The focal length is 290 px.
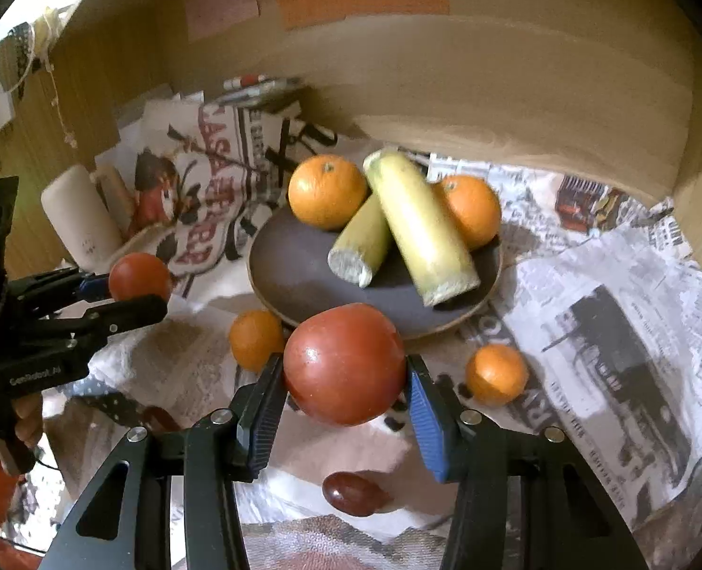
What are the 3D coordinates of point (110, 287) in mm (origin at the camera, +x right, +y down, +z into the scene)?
(-154, 0, 141)

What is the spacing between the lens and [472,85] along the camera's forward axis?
0.804 ft

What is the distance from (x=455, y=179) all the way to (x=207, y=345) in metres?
0.21

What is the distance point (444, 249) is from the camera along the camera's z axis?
16.0cm

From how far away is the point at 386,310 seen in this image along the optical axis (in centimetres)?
18.3

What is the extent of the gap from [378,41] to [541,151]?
0.23 meters

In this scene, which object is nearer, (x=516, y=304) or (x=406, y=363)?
(x=406, y=363)

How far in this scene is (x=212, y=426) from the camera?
6.8 cm

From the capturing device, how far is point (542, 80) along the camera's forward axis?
0.20 metres

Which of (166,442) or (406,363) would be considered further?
(406,363)

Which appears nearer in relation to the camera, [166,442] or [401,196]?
[166,442]

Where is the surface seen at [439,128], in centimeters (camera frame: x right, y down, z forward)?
(10.5, -18.6, 30.0)

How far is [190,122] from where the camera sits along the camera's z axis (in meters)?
0.26

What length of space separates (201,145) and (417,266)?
289 millimetres

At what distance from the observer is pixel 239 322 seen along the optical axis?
0.16 meters

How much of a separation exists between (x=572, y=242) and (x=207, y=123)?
403 millimetres

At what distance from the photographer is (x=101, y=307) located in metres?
0.12

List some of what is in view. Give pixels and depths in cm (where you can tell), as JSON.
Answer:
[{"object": "small dark red fruit", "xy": [352, 494], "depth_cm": 10.1}, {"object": "white cylinder", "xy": [80, 218]}, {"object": "dark plate", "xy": [294, 271], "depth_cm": 21.8}, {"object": "wooden wall", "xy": [494, 82], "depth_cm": 23.1}]
